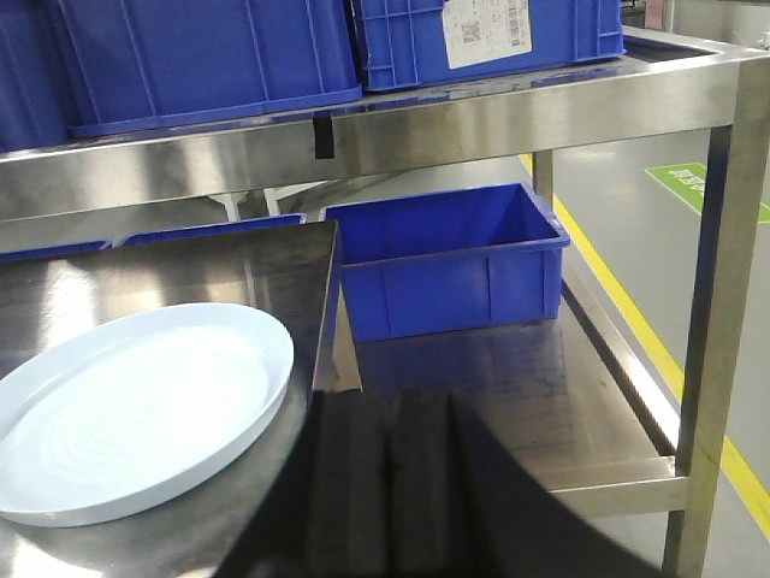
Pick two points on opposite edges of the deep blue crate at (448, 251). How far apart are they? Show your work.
Real size: about 28.3 cm
Edges: (442, 193), (458, 328)
Size in the image = sqrt((458 - 442)^2 + (328 - 193)^2) = 136 px
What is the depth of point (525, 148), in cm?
56.3
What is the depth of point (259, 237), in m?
0.594
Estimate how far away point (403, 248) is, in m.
1.277
